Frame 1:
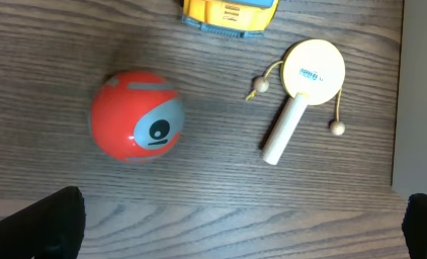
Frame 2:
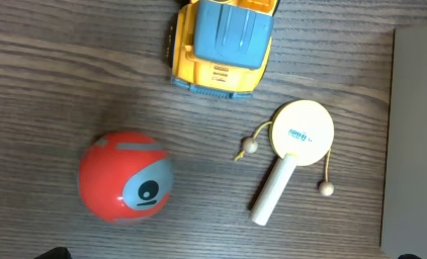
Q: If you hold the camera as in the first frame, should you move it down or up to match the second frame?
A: up
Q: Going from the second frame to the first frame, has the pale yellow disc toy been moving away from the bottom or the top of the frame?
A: the bottom
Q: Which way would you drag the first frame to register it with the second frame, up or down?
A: down
